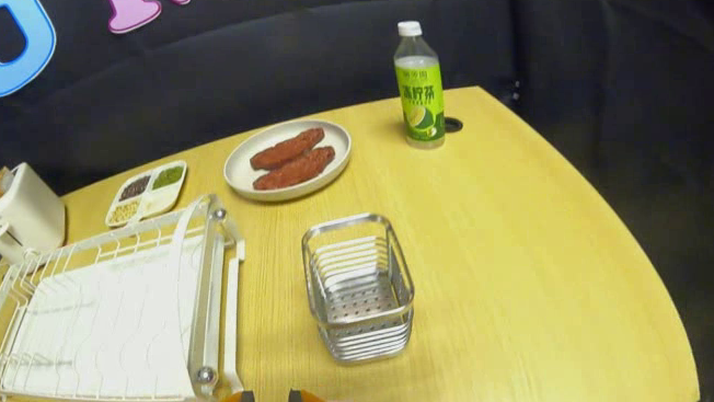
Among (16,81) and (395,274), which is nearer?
(395,274)

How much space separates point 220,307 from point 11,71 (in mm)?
742

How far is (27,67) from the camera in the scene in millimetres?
457

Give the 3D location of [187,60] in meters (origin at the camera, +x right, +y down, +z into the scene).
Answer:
(-0.304, -0.328, 0.596)

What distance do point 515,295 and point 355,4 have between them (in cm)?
64.6

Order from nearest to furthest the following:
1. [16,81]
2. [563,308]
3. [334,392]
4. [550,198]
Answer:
[334,392]
[563,308]
[550,198]
[16,81]

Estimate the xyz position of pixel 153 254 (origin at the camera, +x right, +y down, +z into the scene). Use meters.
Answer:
(-0.268, 0.077, 0.417)

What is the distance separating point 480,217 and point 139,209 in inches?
19.43

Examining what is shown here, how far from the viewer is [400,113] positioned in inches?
24.25

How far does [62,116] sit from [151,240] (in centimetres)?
45.5

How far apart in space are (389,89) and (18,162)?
0.90m

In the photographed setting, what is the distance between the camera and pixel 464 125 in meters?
0.56

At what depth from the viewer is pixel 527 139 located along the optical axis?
50.9cm

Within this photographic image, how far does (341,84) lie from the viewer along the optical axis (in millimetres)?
725

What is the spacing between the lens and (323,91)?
72.2 cm

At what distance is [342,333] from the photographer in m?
0.25

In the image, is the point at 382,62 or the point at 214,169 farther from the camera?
the point at 382,62

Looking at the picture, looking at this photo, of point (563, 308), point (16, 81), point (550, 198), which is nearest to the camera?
point (563, 308)

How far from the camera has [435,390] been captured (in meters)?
0.25

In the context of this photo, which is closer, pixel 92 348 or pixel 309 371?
pixel 309 371

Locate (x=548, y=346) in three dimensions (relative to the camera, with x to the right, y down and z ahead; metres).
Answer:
(0.177, 0.133, 0.259)

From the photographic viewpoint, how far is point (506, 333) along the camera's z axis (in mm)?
279

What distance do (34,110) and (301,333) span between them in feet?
2.54
